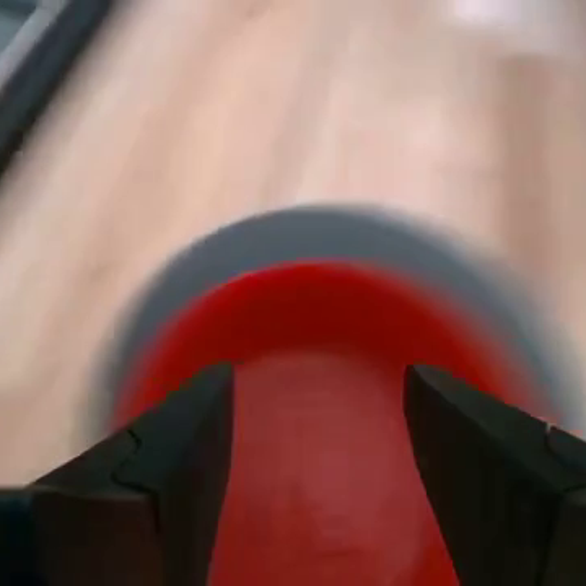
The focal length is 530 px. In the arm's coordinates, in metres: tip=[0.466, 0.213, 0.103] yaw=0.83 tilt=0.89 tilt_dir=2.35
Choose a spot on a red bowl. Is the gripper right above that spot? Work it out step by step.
Red bowl: pixel (319, 326)
Spot straight below the gripper: (290, 473)
Offset right in the image ~ 0.009 m
Offset up in the image ~ 0.043 m
Image right, in the arm's axes = (cos(yaw), sin(yaw)) = (cos(0.83), sin(0.83)) = (0.675, 0.738)
Image up, in the arm's axes = (-sin(yaw), cos(yaw)) = (-0.738, 0.675)
Move = offset right * image right + offset up * image up = 0.009 * (0.675, 0.738) + 0.043 * (-0.738, 0.675) = (-0.026, 0.036) m
Goal = tip + move = (0.466, 0.213) + (-0.026, 0.036) = (0.440, 0.249) m
Length of the move = sqrt((-0.026)**2 + 0.036**2) = 0.044 m
Lined up (within 0.02 m)? 0.044 >= 0.02, so no
